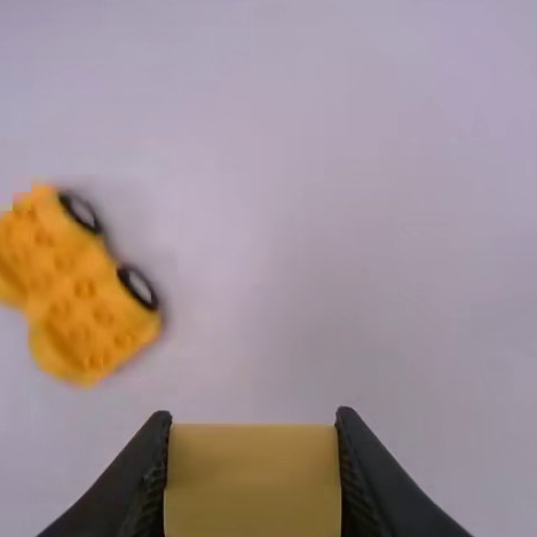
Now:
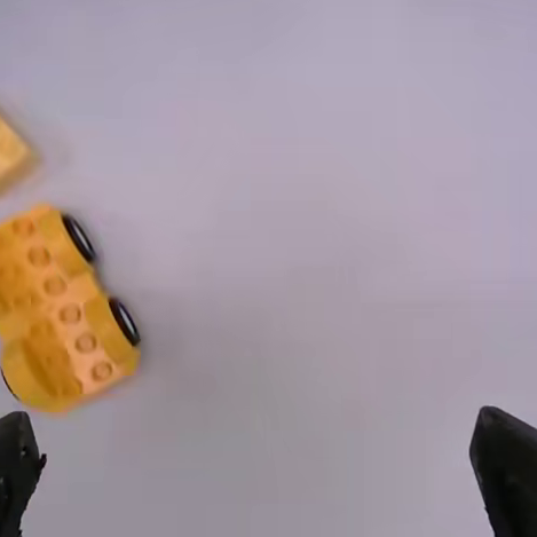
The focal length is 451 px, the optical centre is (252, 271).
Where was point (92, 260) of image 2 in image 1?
[98, 233]
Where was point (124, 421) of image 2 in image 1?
[161, 387]
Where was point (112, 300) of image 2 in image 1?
[122, 269]
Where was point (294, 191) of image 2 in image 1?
[295, 117]
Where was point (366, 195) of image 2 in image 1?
[379, 102]
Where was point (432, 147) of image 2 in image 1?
[451, 26]
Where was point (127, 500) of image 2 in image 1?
hidden
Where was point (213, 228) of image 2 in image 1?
[214, 176]
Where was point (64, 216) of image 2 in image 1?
[63, 196]
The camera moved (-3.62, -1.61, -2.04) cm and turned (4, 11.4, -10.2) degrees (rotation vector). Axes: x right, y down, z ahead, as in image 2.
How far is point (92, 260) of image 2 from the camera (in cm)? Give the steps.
Same point in image 1: (98, 233)
Lens distortion: small
With the camera's turn undone = (98, 233) rotated by (-4, -11.4, 10.2) degrees = (-2, 225)
Disparity in x = -2 − 92 = -94 px
Pixels from centre = -2 − 252 = -254 px
Depth = (focal length × move right − pixels from centre × move ahead) ÷ disparity = (451 × (-3.62) − (-254) × (-2.04)) ÷ (-94) = (-1632.62 − 518.16) ÷ (-94) = -2150.78 ÷ (-94) = 22.9 cm
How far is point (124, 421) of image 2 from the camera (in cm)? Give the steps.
Same point in image 1: (161, 387)
Lens distortion: small
With the camera's turn undone = (161, 387) rotated by (-4, -11.4, 10.2) degrees = (35, 402)
Disparity in x = 35 − 124 = -89 px
Pixels from centre = 35 − 252 = -217 px
Depth = (focal length × move right − pixels from centre × move ahead) ÷ disparity = (451 × (-3.62) − (-217) × (-2.04)) ÷ (-89) = (-1632.62 − 442.68) ÷ (-89) = -2075.3 ÷ (-89) = 23.3 cm
